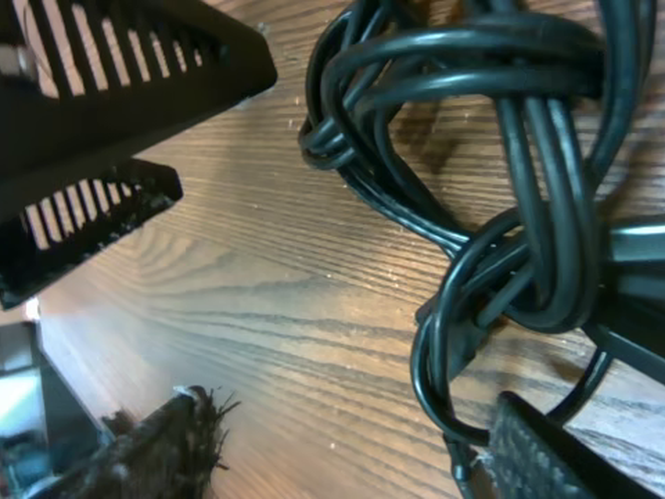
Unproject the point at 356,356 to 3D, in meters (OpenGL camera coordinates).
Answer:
(0.011, -0.046, -0.195)

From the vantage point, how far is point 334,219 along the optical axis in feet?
0.640

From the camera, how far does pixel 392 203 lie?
14.4cm

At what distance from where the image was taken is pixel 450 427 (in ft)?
0.404

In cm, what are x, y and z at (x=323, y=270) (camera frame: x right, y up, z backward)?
(-0.4, -1.0, -20.5)

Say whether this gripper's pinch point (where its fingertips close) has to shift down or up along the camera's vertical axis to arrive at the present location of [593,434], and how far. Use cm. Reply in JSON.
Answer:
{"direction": "down", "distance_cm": 1.9}

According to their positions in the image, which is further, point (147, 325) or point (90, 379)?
point (90, 379)

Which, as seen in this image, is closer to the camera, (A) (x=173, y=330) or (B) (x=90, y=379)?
(A) (x=173, y=330)

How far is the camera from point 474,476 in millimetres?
141

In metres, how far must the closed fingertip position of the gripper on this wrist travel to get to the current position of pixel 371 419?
0.106

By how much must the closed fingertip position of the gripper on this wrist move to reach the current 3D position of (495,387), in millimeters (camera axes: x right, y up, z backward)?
(49, -11, -51)

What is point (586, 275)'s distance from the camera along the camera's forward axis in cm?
8.8

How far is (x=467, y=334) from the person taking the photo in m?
0.131

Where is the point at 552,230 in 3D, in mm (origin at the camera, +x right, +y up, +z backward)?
(44, 4, -88)

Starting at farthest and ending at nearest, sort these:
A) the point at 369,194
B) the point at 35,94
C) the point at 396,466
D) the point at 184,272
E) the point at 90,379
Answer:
the point at 90,379
the point at 184,272
the point at 396,466
the point at 369,194
the point at 35,94

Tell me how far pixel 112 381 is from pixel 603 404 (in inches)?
18.49

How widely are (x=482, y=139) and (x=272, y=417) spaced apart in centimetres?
18.9

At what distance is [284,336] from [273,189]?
0.075m

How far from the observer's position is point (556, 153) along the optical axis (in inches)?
3.28

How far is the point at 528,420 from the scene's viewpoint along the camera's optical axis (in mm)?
76

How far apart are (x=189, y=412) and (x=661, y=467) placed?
0.119 m

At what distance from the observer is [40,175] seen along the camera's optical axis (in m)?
0.074

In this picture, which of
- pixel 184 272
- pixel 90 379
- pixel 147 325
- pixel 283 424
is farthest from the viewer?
pixel 90 379

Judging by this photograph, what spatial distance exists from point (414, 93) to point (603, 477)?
0.074 metres

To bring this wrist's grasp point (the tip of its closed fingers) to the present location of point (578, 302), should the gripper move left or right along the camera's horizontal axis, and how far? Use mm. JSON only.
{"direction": "right", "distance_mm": 47}

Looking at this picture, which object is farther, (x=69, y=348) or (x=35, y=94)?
(x=69, y=348)

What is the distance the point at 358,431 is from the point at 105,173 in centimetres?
15.0
